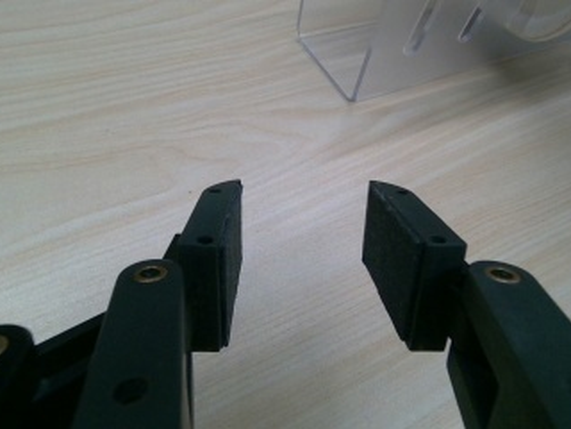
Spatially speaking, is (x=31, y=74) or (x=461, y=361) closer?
(x=461, y=361)

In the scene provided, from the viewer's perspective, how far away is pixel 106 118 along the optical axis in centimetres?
19.0

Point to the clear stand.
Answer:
(402, 43)

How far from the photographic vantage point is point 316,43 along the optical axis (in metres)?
0.24

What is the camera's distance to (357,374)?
0.459 ft

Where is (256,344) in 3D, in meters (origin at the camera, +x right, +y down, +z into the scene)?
(-0.011, 0.047, 0.141)

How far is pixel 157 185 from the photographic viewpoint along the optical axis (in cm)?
17.3

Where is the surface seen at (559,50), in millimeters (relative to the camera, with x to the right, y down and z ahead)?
(196, -117, 278)

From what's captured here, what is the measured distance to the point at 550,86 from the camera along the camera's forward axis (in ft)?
0.83

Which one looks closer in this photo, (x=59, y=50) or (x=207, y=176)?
(x=207, y=176)

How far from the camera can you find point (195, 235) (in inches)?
3.22

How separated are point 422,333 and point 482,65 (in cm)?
23.0

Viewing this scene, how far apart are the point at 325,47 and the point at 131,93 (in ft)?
0.40

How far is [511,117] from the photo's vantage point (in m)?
0.23

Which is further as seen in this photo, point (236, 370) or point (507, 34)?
point (507, 34)

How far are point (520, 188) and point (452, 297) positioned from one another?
5.94 inches

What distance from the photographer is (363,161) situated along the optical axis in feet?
0.64

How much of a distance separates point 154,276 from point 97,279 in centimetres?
8.7
